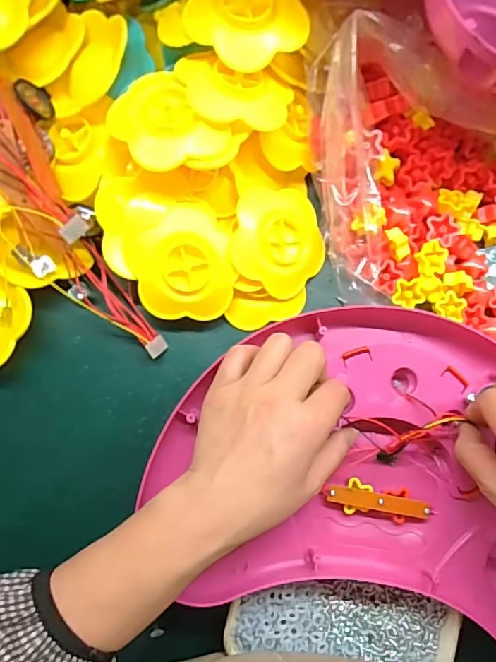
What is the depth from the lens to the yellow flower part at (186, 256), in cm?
35.0
